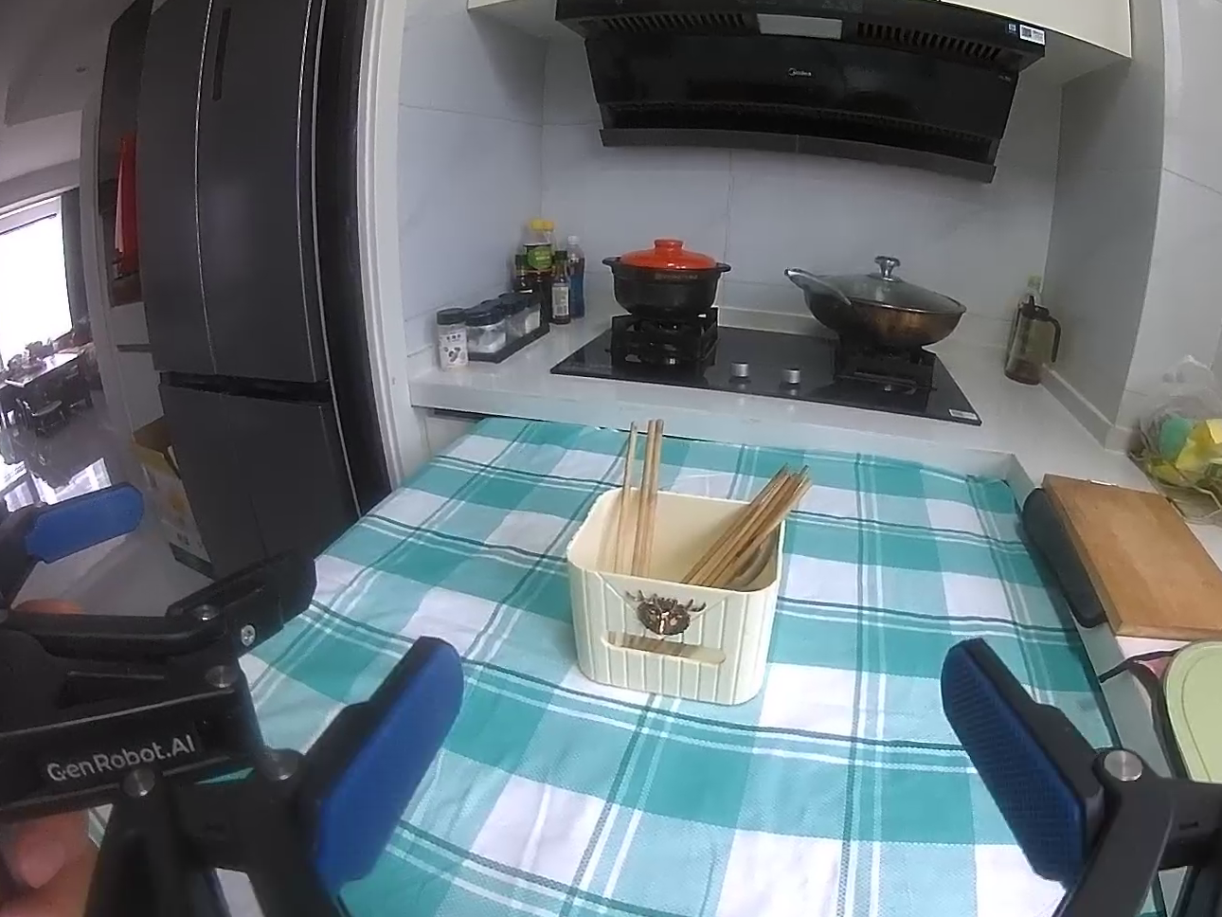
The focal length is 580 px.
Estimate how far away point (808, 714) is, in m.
0.445
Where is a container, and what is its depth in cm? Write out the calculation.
Location: (649, 635)
Edges: (569, 577), (774, 609)
Apparent size = sqrt((774 - 569)^2 + (609 - 577)^2) = 207 px
Actual size: about 15.2 cm
Distance from the camera = focal length * actual size / apparent size = 580 * 15.2 / 207 = 42.6 cm
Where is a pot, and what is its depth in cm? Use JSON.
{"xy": [880, 310], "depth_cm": 91.7}
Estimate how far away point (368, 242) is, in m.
0.778
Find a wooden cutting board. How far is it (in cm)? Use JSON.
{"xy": [1154, 575], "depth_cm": 48.2}
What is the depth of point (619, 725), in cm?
42.9
